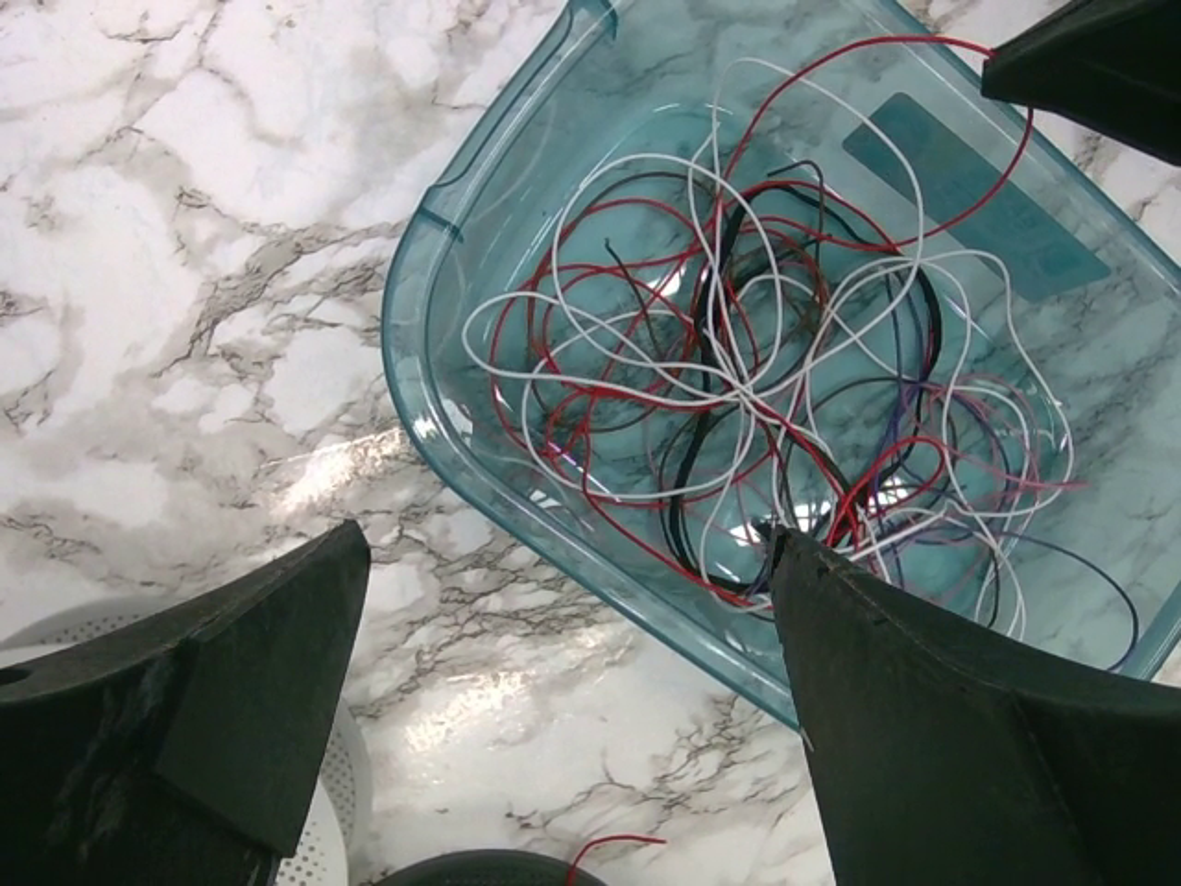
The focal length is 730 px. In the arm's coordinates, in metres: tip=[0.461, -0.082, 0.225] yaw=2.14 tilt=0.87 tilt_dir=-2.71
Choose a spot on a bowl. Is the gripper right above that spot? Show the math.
Bowl: at (620, 78)
Spot straight below the gripper: (526, 497)
Error right in the image ~ 0.051 m
Error up in the image ~ 0.195 m
Image right, in the arm's axes = (cos(yaw), sin(yaw)) = (cos(2.14), sin(2.14)) = (-0.539, 0.842)
Image up, in the arm's axes = (-sin(yaw), cos(yaw)) = (-0.842, -0.539)
Move = error right * image right + error up * image up = 0.051 * (-0.539, 0.842) + 0.195 * (-0.842, -0.539) = (-0.192, -0.062) m
New position = tip + move = (0.461, -0.082) + (-0.192, -0.062) = (0.269, -0.144) m
Distance to move = sqrt((-0.192)**2 + (-0.062)**2) = 0.202 m
Lined up (within 0.02 m)? 0.202 >= 0.02, so no
